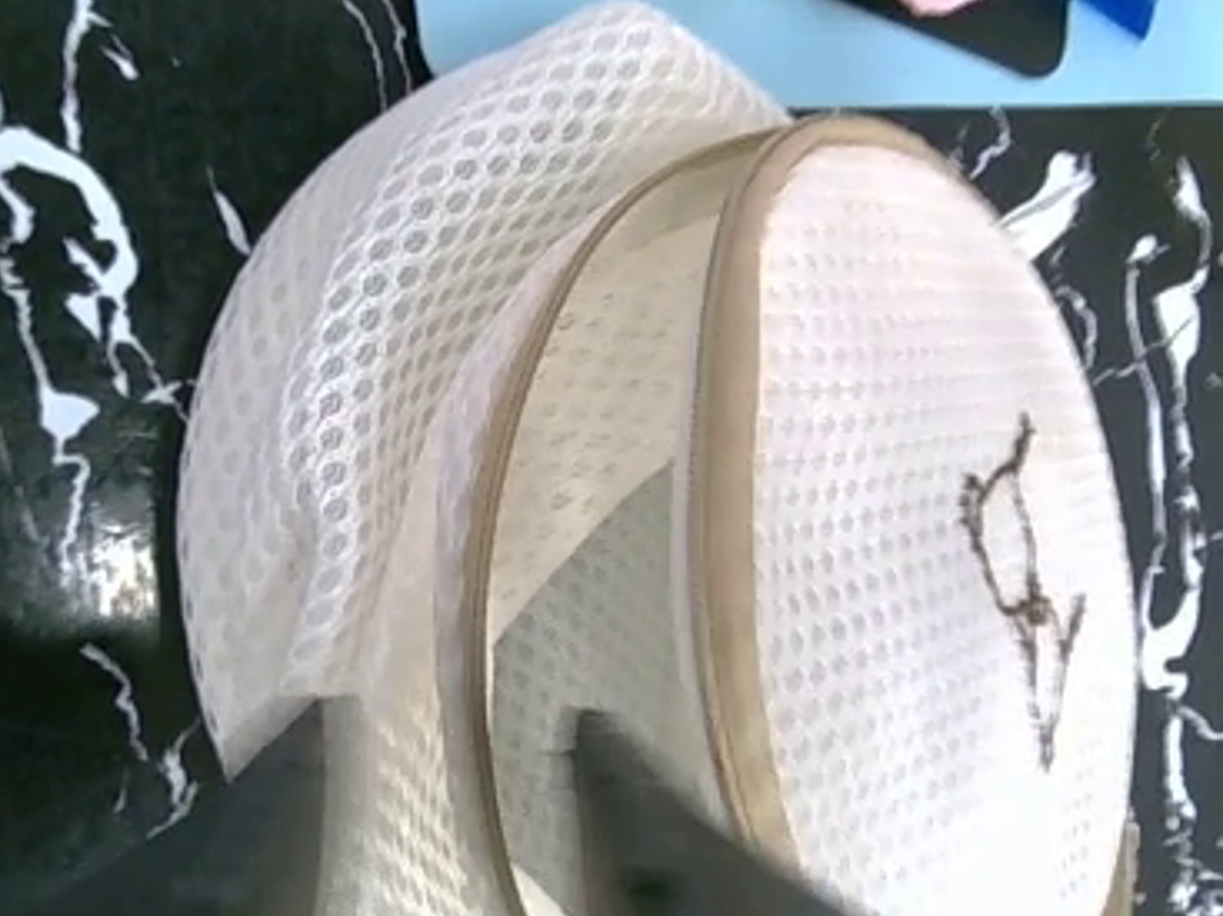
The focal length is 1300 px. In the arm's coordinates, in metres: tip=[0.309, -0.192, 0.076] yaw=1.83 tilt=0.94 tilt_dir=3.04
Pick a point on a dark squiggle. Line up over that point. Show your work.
Dark squiggle: pixel (1028, 577)
Going straight down, the gripper lands at: (445, 737)
Gap right in the picture ≈ 0.107 m
Gap up in the picture ≈ 0.019 m
Picture right, in the arm's axes = (cos(yaw), sin(yaw)) = (cos(1.83), sin(1.83)) = (-0.256, 0.967)
Picture up, in the arm's axes = (-sin(yaw), cos(yaw)) = (-0.967, -0.256)
Move = gap right × picture right + gap up × picture up = 0.107 × (-0.256, 0.967) + 0.019 × (-0.967, -0.256) = (-0.046, 0.099) m
New position = tip + move = (0.309, -0.192) + (-0.046, 0.099) = (0.263, -0.093) m
Length of the move = √((-0.046)² + 0.099²) = 0.109 m
Lined up already (within 0.02 m)? 0.109 ≥ 0.02, so no
